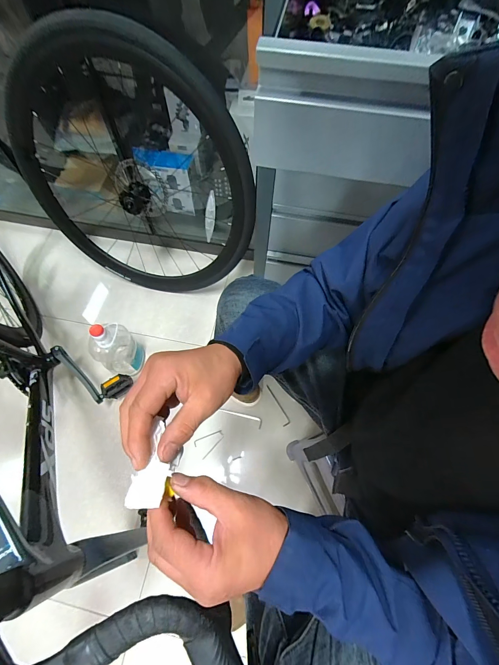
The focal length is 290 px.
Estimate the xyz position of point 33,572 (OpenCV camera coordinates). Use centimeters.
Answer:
(-27.9, 31.0, 34.2)

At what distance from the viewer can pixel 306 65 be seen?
0.282m

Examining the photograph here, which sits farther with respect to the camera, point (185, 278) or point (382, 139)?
point (185, 278)

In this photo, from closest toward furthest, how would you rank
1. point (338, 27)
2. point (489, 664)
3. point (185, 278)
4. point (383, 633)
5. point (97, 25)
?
point (489, 664) < point (383, 633) < point (338, 27) < point (97, 25) < point (185, 278)

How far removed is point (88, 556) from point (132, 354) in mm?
532

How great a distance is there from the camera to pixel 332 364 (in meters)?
0.497

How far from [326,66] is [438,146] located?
138mm

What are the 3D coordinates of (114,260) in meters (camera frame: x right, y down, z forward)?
(-0.474, -0.245, 1.028)

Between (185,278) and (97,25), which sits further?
(185,278)

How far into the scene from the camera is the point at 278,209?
2.582ft

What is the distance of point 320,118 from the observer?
0.315 metres

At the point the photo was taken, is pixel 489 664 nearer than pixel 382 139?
Yes

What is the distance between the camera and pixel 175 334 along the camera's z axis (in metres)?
1.024

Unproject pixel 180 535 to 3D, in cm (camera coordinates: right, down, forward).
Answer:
(-5.6, 16.6, 22.4)

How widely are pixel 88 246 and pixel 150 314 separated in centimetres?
29.8

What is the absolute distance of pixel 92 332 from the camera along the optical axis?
763 mm

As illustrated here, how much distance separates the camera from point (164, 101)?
981 millimetres

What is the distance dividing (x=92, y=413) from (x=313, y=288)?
2.616ft

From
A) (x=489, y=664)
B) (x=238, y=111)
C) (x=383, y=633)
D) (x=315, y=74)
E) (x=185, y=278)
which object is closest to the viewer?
(x=489, y=664)

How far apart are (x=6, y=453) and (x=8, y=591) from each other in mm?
796

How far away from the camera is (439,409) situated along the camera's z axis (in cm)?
23.9

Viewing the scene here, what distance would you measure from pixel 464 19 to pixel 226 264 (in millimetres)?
645

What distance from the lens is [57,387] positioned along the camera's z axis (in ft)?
2.982
